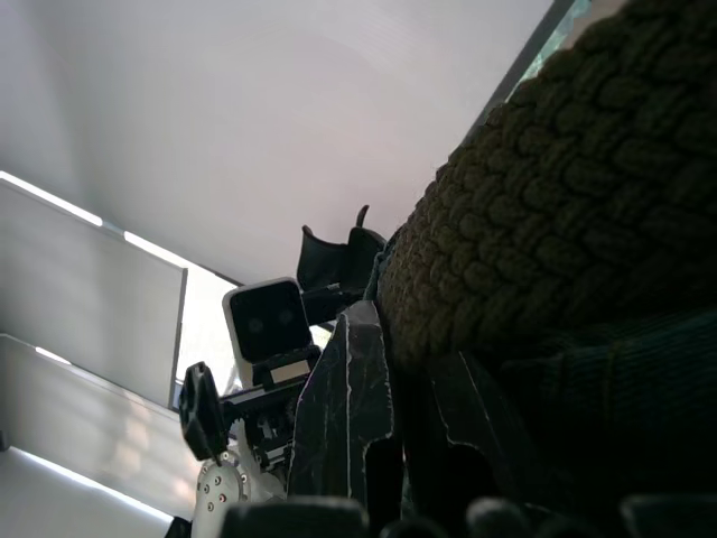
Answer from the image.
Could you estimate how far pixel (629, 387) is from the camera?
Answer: around 2.8 inches
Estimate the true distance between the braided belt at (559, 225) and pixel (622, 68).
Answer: around 0.9 inches
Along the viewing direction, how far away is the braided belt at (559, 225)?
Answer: around 2.5 inches
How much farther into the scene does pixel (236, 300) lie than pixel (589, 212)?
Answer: around 7.1 inches
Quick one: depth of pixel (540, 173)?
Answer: around 2.6 inches
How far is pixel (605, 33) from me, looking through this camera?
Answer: around 2.5 inches
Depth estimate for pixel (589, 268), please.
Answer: around 2.5 inches
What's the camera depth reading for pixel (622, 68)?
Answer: around 2.4 inches
